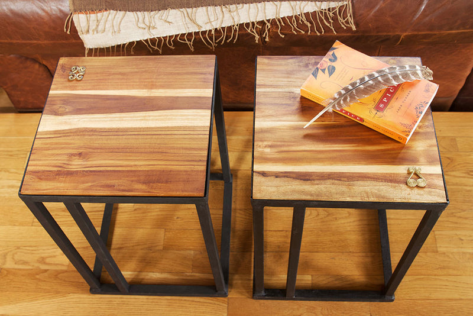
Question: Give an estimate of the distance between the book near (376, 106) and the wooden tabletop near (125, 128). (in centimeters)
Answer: The distance is about 46.3 cm.

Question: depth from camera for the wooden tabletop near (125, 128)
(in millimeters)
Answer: 1165 mm or so.

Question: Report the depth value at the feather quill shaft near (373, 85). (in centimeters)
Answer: 113.7 cm, roughly.

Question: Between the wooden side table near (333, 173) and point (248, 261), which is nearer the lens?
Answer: The wooden side table near (333, 173) is closest.

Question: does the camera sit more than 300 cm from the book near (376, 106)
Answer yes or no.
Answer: No

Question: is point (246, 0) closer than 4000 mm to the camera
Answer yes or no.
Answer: Yes

